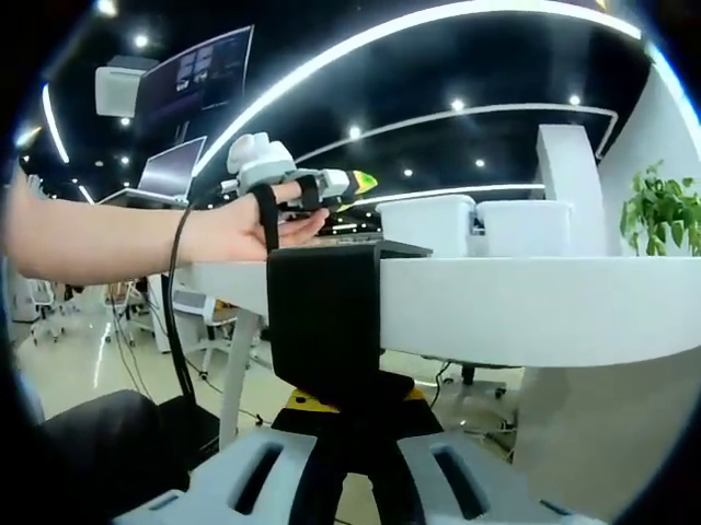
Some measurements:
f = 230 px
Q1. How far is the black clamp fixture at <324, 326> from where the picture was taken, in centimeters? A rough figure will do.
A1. The depth is 7 cm.

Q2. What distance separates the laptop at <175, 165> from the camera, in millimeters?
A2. The laptop at <175, 165> sits about 543 mm away.

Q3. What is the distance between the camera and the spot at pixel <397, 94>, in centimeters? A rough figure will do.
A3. 237 cm.

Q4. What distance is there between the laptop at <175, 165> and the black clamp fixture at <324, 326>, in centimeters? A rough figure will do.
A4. Somewhere around 86 cm.

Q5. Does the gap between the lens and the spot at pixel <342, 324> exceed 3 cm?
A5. yes

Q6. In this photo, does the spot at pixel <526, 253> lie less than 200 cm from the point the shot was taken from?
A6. yes

